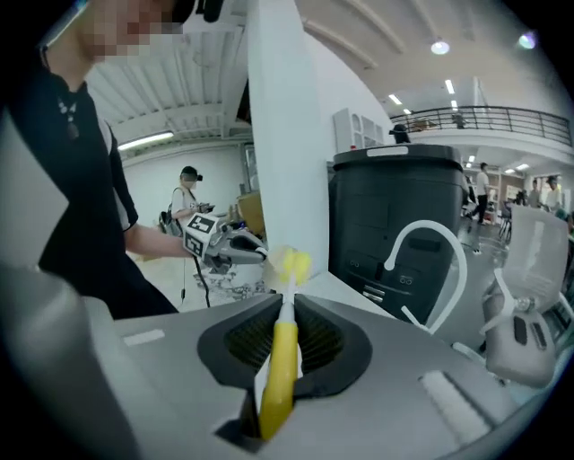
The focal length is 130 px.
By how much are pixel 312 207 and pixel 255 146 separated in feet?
1.239

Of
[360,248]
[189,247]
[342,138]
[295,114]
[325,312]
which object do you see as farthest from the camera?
[342,138]

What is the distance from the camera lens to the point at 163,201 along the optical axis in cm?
275.1

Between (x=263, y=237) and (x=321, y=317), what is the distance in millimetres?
1645

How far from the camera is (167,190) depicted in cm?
273.5

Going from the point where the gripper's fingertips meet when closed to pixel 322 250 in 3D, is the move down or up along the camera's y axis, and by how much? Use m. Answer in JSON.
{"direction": "down", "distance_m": 0.051}

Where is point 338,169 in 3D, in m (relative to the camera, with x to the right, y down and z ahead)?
(0.219, -0.260, 0.552)

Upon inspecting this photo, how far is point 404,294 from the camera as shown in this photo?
0.420 metres

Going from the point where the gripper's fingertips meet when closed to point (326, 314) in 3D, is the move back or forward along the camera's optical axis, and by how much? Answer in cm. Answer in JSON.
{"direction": "back", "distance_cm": 3.7}

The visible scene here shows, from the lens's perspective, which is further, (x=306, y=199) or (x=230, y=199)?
(x=230, y=199)

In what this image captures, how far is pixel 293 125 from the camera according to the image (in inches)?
16.57

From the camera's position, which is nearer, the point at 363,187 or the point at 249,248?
the point at 249,248

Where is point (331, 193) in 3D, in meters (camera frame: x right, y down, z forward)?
(0.209, -0.171, 0.643)

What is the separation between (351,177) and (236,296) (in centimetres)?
93.4

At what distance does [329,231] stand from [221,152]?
3.647m

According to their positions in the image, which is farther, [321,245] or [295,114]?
[321,245]

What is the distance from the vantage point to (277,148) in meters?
0.419

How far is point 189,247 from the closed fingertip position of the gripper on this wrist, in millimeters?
266

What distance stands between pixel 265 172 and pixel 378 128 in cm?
233.5

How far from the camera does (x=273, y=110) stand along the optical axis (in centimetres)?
37.3

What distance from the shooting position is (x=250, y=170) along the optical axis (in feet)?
6.746

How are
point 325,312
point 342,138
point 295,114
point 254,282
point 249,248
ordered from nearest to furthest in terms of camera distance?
point 325,312, point 249,248, point 295,114, point 254,282, point 342,138

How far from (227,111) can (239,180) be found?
175.4cm

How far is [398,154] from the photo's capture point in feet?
0.995

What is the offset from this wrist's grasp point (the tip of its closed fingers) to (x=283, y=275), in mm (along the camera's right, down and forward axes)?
(-1, 17, 88)

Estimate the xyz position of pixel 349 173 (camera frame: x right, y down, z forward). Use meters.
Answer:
(0.248, -0.224, 0.510)

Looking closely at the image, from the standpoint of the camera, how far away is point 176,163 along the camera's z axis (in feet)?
8.781
